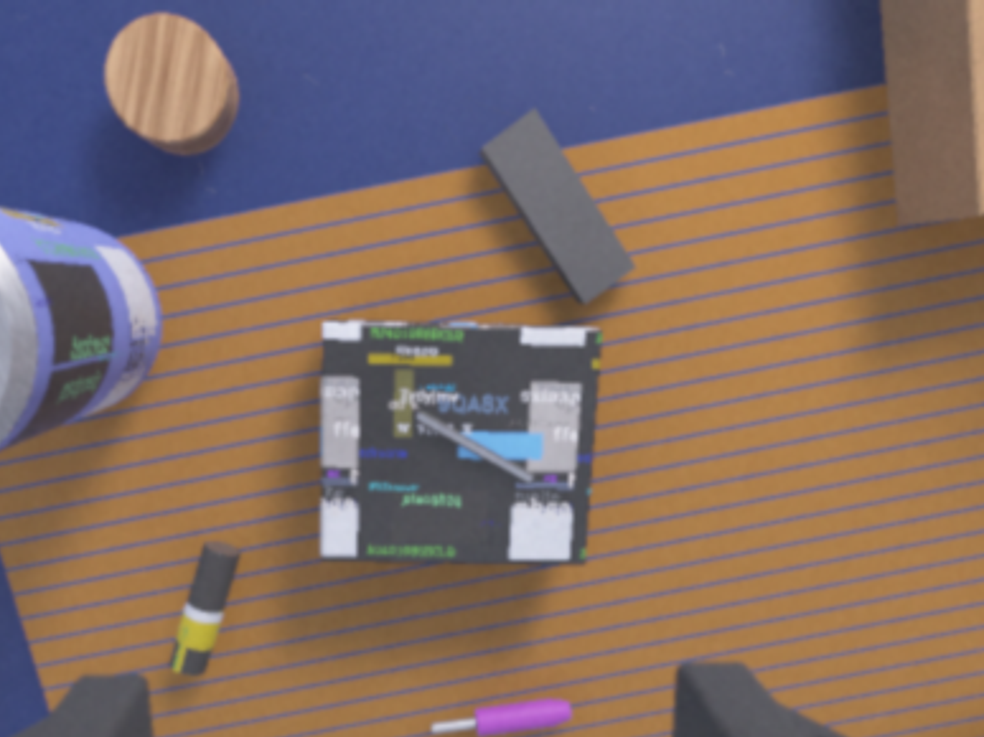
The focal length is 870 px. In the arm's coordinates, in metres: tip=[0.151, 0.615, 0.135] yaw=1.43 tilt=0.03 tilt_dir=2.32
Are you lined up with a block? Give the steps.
Block: pixel (558, 207)
Where the gripper would land: (397, 473)
Error right in the picture: about 0.056 m
Error up in the picture: about 0.087 m
Picture right, in the arm's axes = (cos(yaw), sin(yaw)) = (cos(1.43), sin(1.43)) = (0.140, 0.990)
Picture up, in the arm's axes = (-sin(yaw), cos(yaw)) = (-0.990, 0.140)
Move = error right * picture right + error up * picture up = 0.056 * (0.140, 0.990) + 0.087 * (-0.990, 0.140) = (-0.078, 0.068) m
Target = tip + move = (0.151, 0.615) + (-0.078, 0.068) = (0.073, 0.683) m
Length of the move = sqrt((-0.078)^2 + 0.068^2) = 0.103 m
Lined up (within 0.02 m)? 0.103 >= 0.02, so no
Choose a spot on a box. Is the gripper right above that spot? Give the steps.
Box: pixel (436, 479)
Where the gripper would land: (397, 473)
Error right in the picture: about 0.013 m
Error up in the picture: about -0.002 m
Picture right, in the arm's axes = (cos(yaw), sin(yaw)) = (cos(1.43), sin(1.43)) = (0.140, 0.990)
Picture up, in the arm's axes = (-sin(yaw), cos(yaw)) = (-0.990, 0.140)
Move = error right * picture right + error up * picture up = 0.013 * (0.140, 0.990) + (-0.002) * (-0.990, 0.140) = (0.004, 0.013) m
Target = tip + move = (0.151, 0.615) + (0.004, 0.013) = (0.155, 0.628) m
Length of the move = sqrt(0.004^2 + 0.013^2) = 0.014 m
Lined up (within 0.02 m)? 0.014 < 0.02, so yes
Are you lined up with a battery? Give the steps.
Battery: pixel (204, 608)
Where the gripper would land: (397, 473)
Error right in the picture: about -0.071 m
Error up in the picture: about -0.055 m
Picture right, in the arm's axes = (cos(yaw), sin(yaw)) = (cos(1.43), sin(1.43)) = (0.140, 0.990)
Picture up, in the arm's axes = (-sin(yaw), cos(yaw)) = (-0.990, 0.140)
Move = error right * picture right + error up * picture up = -0.071 * (0.140, 0.990) + (-0.055) * (-0.990, 0.140) = (0.045, -0.078) m
Target = tip + move = (0.151, 0.615) + (0.045, -0.078) = (0.196, 0.537) m
Length of the move = sqrt(0.045^2 + (-0.078)^2) = 0.090 m
Lined up (within 0.02 m)? 0.090 >= 0.02, so no
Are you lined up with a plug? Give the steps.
Plug: pixel (512, 717)
Where the gripper would land: (397, 473)
Error right in the picture: about 0.044 m
Error up in the picture: about -0.104 m
Picture right, in the arm's axes = (cos(yaw), sin(yaw)) = (cos(1.43), sin(1.43)) = (0.140, 0.990)
Picture up, in the arm's axes = (-sin(yaw), cos(yaw)) = (-0.990, 0.140)
Move = error right * picture right + error up * picture up = 0.044 * (0.140, 0.990) + (-0.104) * (-0.990, 0.140) = (0.109, 0.029) m
Target = tip + move = (0.151, 0.615) + (0.109, 0.029) = (0.260, 0.644) m
Length of the move = sqrt(0.109^2 + 0.029^2) = 0.113 m
Lined up (within 0.02 m)? 0.113 >= 0.02, so no
